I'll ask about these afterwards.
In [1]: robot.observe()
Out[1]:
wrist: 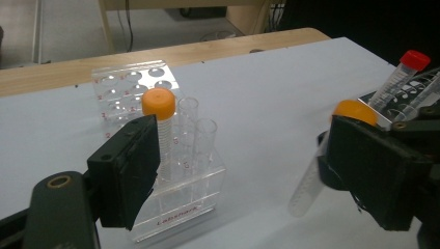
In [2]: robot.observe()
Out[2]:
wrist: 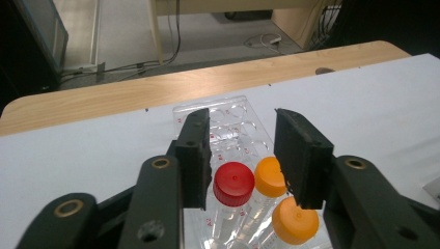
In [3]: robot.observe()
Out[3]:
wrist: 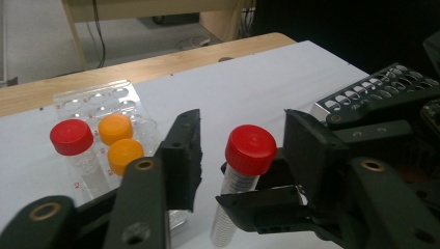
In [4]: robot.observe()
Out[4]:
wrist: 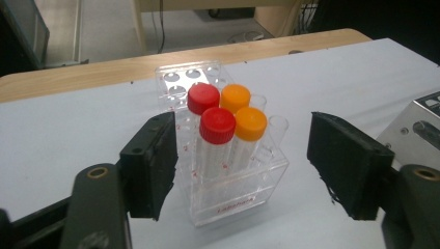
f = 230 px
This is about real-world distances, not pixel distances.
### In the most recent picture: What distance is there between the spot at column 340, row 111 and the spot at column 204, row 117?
28.6 centimetres.

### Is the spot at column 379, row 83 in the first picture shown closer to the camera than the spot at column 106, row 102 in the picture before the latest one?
No.

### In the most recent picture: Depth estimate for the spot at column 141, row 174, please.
7.0 centimetres.

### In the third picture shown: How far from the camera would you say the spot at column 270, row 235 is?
22.8 centimetres.

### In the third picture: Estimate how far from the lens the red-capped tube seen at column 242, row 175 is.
10.4 centimetres.

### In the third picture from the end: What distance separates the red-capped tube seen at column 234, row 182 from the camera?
11.2 centimetres.

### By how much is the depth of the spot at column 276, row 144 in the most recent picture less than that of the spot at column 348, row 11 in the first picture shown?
87.2 centimetres.

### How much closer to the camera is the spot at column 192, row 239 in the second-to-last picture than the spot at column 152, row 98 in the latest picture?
10.7 centimetres.

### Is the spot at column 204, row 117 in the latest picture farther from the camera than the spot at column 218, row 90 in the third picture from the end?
No.

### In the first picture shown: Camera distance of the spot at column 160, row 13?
218.6 centimetres.

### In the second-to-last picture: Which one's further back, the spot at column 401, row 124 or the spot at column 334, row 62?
The spot at column 334, row 62.

